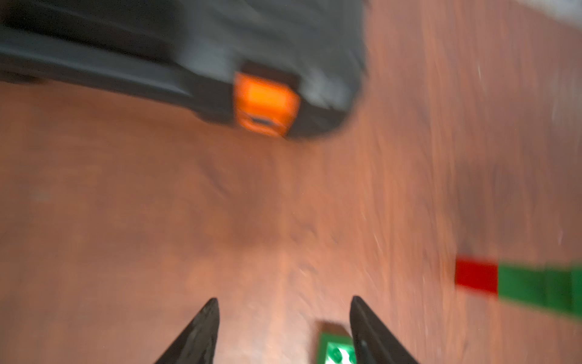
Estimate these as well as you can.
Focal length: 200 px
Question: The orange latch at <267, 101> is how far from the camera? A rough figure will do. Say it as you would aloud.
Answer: fourteen centimetres

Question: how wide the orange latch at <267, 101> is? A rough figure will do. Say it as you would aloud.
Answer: five centimetres

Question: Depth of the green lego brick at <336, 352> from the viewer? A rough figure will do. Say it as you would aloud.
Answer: eighteen centimetres

